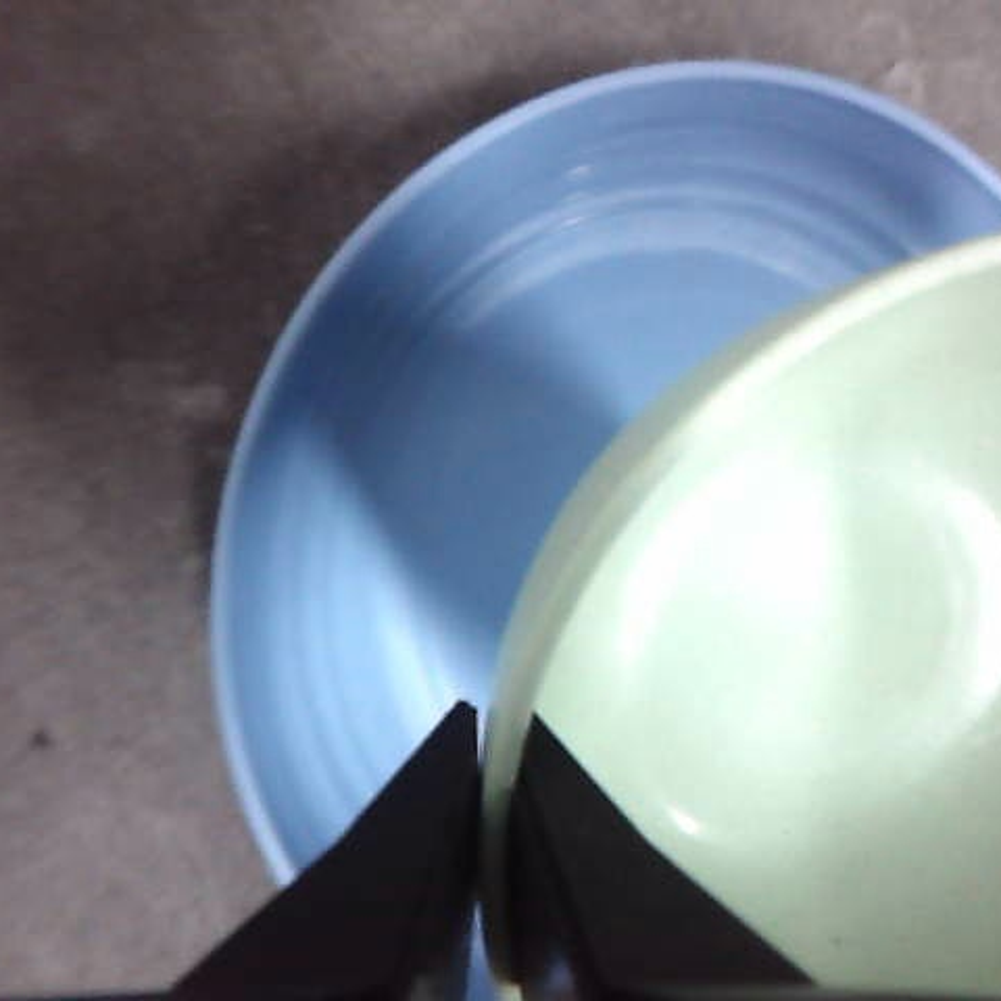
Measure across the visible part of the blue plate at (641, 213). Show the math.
Actual span: about 15.6 cm
Edges: (215, 648), (848, 86)
Span in the image = sqrt((848 - 215)^2 + (648 - 86)^2) = 846 px
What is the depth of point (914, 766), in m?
0.151
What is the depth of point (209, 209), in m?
0.179
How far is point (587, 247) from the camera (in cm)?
19.2
